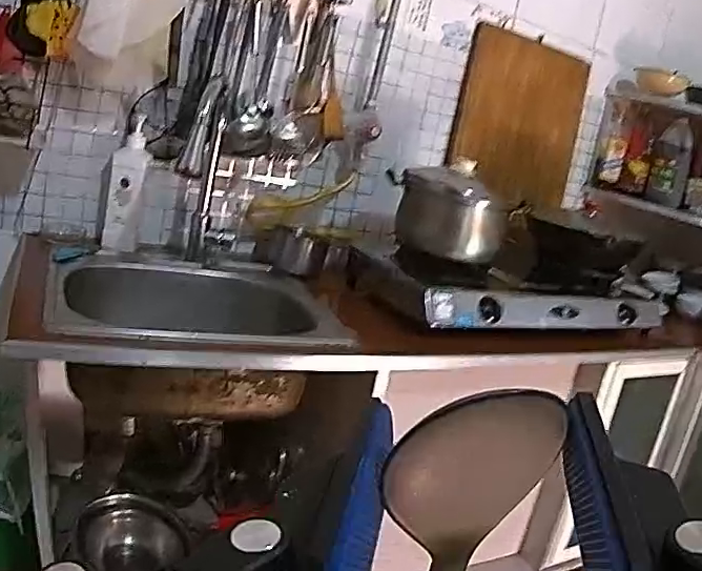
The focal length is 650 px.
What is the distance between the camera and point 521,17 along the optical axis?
165.5cm

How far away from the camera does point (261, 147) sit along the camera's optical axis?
4.551ft

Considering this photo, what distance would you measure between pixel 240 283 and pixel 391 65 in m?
0.659

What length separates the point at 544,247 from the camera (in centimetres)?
153.4

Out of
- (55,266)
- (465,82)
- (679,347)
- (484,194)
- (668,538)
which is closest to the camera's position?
(668,538)

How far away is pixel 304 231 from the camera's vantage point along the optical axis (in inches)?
59.09

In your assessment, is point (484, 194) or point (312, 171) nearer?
point (484, 194)

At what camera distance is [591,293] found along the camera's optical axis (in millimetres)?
1450

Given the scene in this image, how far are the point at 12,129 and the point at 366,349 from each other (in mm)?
771

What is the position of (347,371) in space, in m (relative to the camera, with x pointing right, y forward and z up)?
(-0.008, 1.154, -0.153)

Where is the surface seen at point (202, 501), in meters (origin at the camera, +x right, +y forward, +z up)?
(-0.346, 1.381, -0.478)

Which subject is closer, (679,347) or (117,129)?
(117,129)

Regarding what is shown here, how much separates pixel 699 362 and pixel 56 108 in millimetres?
1632

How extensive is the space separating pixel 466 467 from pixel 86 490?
134.4 centimetres

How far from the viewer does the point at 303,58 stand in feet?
4.618

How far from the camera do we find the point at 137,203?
1.333 m

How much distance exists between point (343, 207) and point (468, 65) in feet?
1.659

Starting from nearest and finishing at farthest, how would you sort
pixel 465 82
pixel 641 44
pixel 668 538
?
pixel 668 538, pixel 465 82, pixel 641 44

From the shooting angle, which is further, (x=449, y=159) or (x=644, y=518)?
(x=449, y=159)

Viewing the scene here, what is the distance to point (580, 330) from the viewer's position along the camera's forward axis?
1393 millimetres

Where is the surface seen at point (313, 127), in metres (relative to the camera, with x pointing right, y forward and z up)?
(-0.090, 1.434, 0.351)

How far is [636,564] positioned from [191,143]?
120.3cm

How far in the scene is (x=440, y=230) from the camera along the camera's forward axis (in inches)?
51.40
